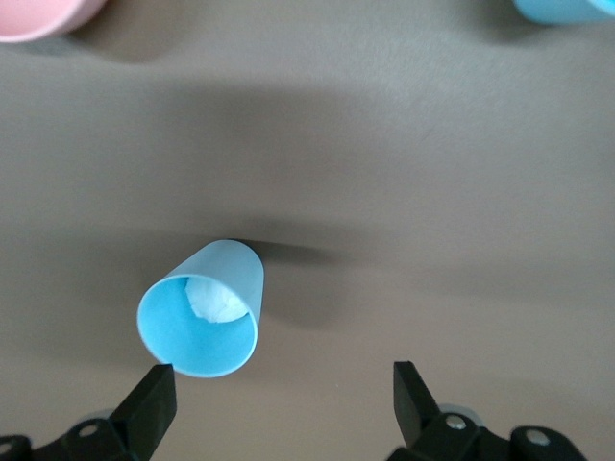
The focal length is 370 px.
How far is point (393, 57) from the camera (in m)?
0.243
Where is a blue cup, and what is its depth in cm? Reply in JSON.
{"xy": [202, 348], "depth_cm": 27.2}
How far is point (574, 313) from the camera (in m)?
0.299
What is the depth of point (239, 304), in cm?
29.8
